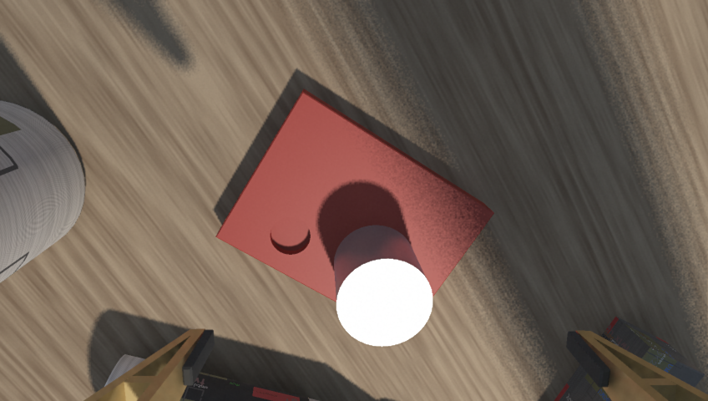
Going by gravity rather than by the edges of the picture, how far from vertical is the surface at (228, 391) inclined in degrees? 1°.
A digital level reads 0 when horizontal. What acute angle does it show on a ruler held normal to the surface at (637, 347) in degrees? 0°.
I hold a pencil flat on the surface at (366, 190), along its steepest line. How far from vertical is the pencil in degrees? 90°.
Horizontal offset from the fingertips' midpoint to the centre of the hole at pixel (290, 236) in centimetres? 3.5 centimetres.
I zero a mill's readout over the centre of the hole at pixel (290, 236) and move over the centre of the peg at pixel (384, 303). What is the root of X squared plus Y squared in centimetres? 4.3 centimetres.
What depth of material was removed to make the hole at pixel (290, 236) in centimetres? 0.5 centimetres.
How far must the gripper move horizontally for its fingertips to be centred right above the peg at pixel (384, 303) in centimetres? 2.7 centimetres.
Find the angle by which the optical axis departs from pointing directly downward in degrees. 17°.
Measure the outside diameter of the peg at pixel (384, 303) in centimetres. 4.0 centimetres.
